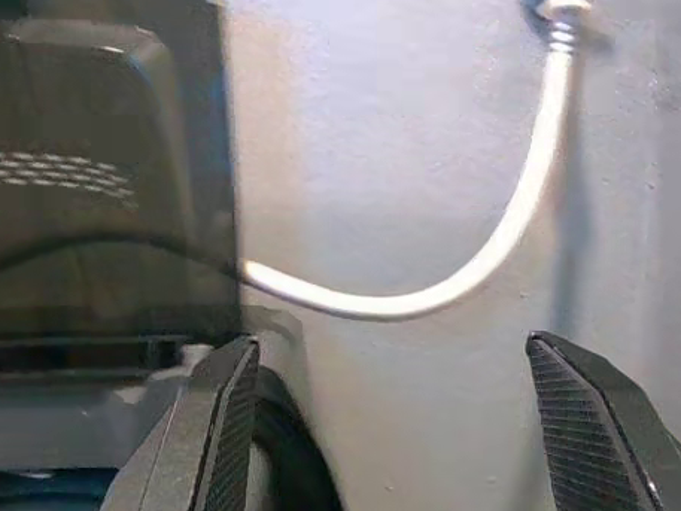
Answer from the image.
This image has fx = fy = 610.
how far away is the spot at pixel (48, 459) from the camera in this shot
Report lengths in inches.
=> 17.7 in
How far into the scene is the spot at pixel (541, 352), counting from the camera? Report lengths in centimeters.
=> 10.8 cm
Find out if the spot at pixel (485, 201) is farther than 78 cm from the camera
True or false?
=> false
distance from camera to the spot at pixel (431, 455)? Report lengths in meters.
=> 0.632 m
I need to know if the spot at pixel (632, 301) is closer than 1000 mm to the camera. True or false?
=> true
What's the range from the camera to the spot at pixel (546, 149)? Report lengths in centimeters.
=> 43.9 cm
